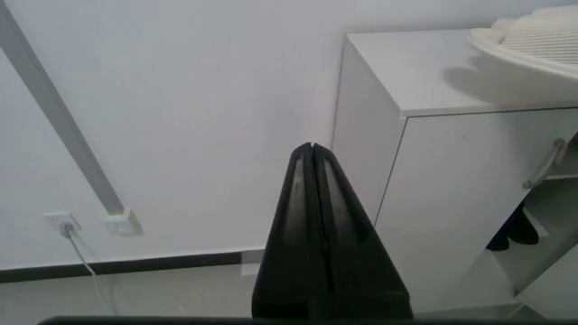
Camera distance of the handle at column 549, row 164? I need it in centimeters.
35 cm
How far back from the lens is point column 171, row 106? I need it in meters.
0.50 m
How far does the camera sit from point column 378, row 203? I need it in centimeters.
37 cm
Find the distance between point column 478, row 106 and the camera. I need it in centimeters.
29 cm
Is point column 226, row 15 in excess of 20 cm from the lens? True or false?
true
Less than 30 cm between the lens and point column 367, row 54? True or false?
false
